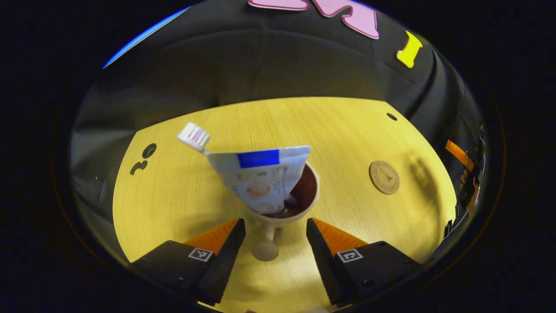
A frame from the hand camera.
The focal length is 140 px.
1. Distance to the wooden desktop located at (348, 130) exceeds distance to the round brown coaster located at (384, 177) by how much?
A) 3.6 cm
B) 5.5 cm
C) 8.6 cm
C)
2. Report the depth difference of the spot at (303, 71) with respect to the spot at (378, 171).
A) 9.6 cm
B) 4.4 cm
B)
3. Tell me the distance from the viewpoint to the spot at (274, 110).
A) 34.8 cm
B) 66.9 cm
C) 246.1 cm
D) 128.3 cm
A)
4. how far between the round brown coaster located at (384, 177) and the spot at (274, 110)
A) 50.4 cm
B) 32.7 cm
B)
5. how far is the spot at (222, 148) from the wooden desktop located at (348, 130) in real life
A) 30.4 cm
B) 49.3 cm
A)
6. I want to know how far the spot at (348, 144) is from the camera.
A) 41.7 cm
B) 29.1 cm
B)
7. Note to self: check how much farther the spot at (222, 148) is from the camera than the spot at (336, 246).
A) 18.4 cm
B) 2.9 cm
C) 5.4 cm
D) 9.9 cm
A)
8. Along the viewing direction, how far away is the spot at (230, 91)?
A) 18.1 cm
B) 30.3 cm
B)
